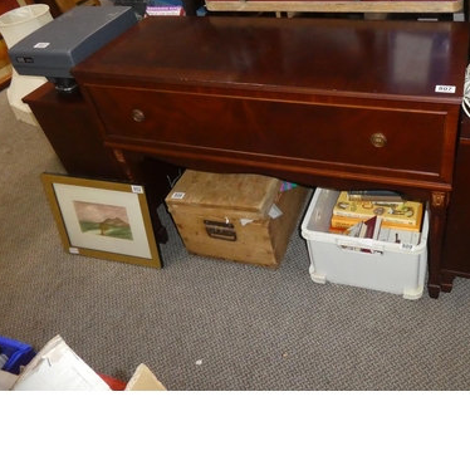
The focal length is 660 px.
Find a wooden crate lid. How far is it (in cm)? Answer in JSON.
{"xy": [225, 194], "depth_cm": 198.7}
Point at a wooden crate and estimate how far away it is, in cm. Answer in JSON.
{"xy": [235, 216], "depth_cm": 197.2}
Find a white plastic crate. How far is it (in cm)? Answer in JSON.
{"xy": [358, 262], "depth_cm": 192.6}
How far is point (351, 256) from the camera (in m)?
1.92
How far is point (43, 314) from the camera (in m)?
2.03
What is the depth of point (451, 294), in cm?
197.9
